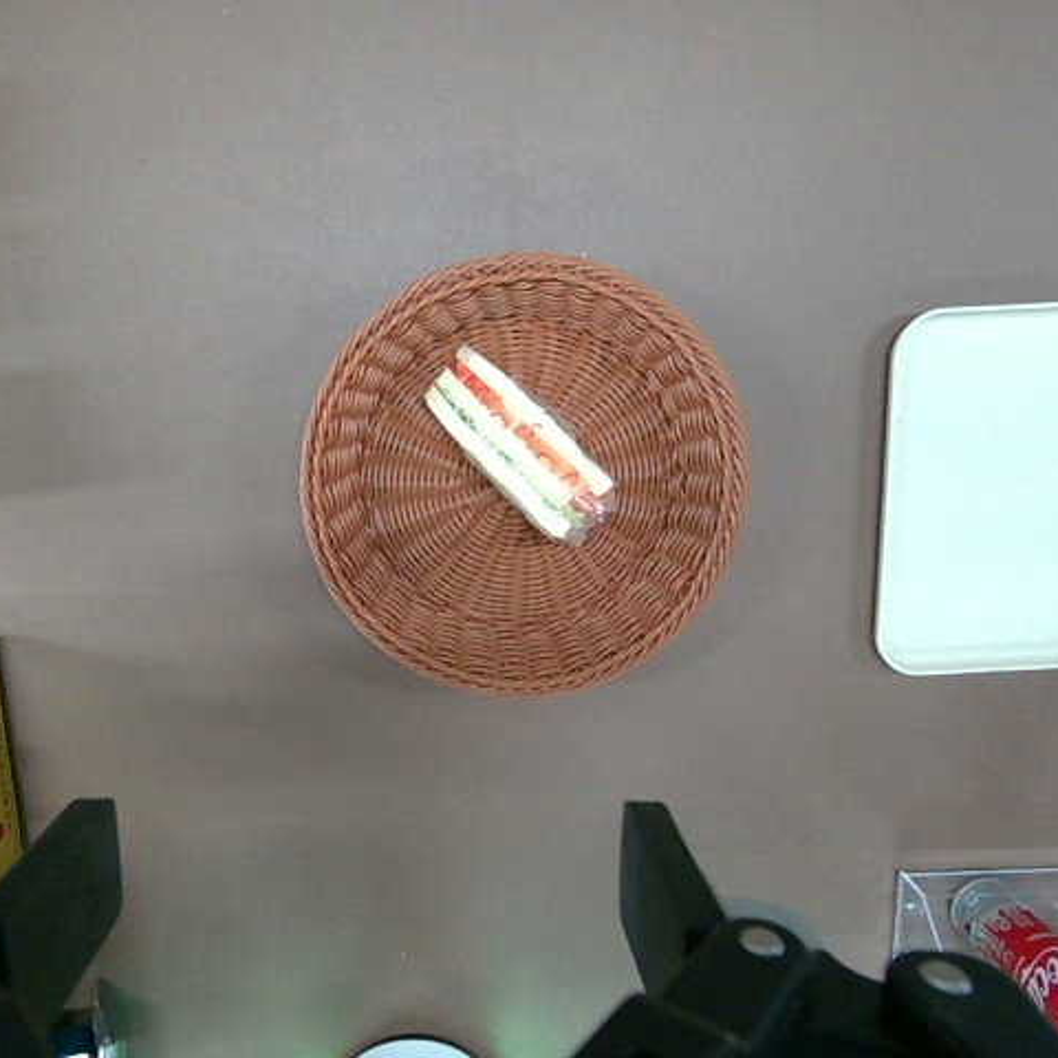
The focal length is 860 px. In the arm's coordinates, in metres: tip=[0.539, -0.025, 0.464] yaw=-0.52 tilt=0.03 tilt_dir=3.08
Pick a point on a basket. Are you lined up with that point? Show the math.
Basket: pixel (391, 596)
Where the gripper would land: (434, 501)
Gap right in the picture ≈ -0.031 m
Gap up in the picture ≈ -0.065 m
Picture right, in the arm's axes = (cos(yaw), sin(yaw)) = (cos(-0.52), sin(-0.52)) = (0.868, -0.497)
Picture up, in the arm's axes = (-sin(yaw), cos(yaw)) = (0.497, 0.868)
Move = gap right * picture right + gap up * picture up = -0.031 * (0.868, -0.497) + (-0.065) * (0.497, 0.868) = (-0.059, -0.041) m
Target = tip + move = (0.539, -0.025) + (-0.059, -0.041) = (0.480, -0.066) m
Length of the move = sqrt((-0.059)^2 + (-0.041)^2) = 0.072 m
Lined up (within 0.02 m)? 0.072 >= 0.02, so no
